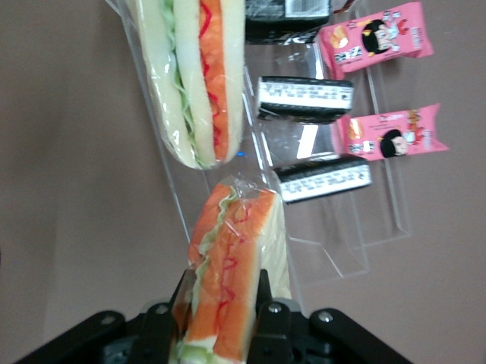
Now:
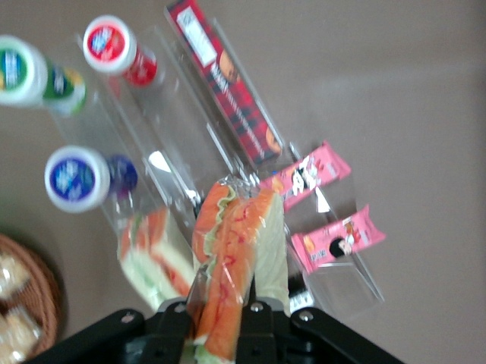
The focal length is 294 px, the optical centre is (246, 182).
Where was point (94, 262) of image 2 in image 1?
[47, 97]
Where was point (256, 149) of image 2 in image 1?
out of view
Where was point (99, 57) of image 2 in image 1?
out of view
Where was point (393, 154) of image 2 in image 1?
[474, 63]
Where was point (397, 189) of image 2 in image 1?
[462, 109]
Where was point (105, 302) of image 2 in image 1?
[49, 156]
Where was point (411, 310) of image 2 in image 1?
[429, 256]
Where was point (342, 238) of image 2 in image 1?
[400, 134]
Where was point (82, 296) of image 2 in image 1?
[18, 139]
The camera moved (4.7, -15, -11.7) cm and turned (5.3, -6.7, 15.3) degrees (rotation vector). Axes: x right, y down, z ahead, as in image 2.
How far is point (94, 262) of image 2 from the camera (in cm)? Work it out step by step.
In image 1: (47, 97)
Lens distortion: small
With the camera's turn undone = (47, 97) rotated by (-5.3, 6.7, -15.3) degrees = (85, 176)
Disparity in y = 176 - 262 = -86 px
Pixels from centre = 176 - 182 = -6 px
Depth = (focal length * move down - pixels from centre * move ahead) / disparity = (294 * (-15) - (-6) * (-11.7)) / (-86) = (-4410 - 70.2) / (-86) = -4480.2 / (-86) = 52.1 cm
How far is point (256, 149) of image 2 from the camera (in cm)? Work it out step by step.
In image 1: out of view, so can't triangulate
Estimated depth ≈ 37.1 cm
